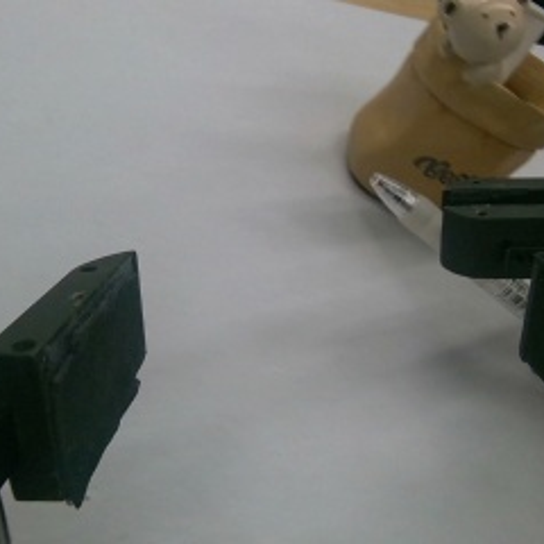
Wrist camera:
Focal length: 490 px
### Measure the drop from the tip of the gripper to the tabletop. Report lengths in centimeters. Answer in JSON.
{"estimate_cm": 6.3}

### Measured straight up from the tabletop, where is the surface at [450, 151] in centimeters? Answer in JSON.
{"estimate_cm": 4.5}

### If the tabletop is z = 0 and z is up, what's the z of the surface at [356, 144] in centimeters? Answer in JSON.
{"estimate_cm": 1.7}

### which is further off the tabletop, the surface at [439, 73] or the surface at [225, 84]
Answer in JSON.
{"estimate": "surface at [439, 73]"}

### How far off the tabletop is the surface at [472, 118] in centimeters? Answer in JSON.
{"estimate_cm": 6.2}

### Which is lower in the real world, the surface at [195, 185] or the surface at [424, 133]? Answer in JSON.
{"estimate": "surface at [195, 185]"}

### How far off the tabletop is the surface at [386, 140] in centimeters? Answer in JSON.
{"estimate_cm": 3.1}

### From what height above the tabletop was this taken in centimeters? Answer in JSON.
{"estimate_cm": 14.6}

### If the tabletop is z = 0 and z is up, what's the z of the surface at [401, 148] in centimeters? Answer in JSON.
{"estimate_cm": 3.4}

